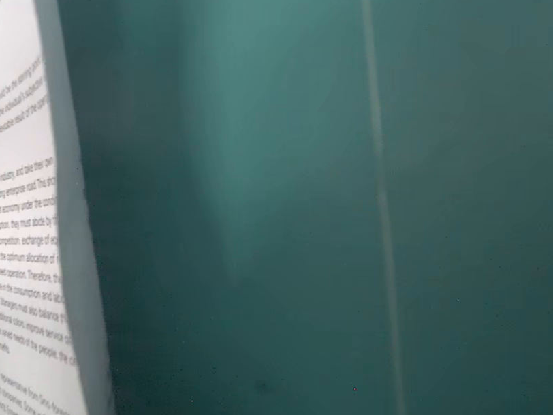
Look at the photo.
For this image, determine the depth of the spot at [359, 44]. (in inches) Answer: Somewhere near 2.8 inches.
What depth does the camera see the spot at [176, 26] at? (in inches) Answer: Approximately 3.6 inches.
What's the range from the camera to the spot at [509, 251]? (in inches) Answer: The camera is 2.5 inches from the spot at [509, 251].
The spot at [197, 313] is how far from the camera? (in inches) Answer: About 3.6 inches from the camera.
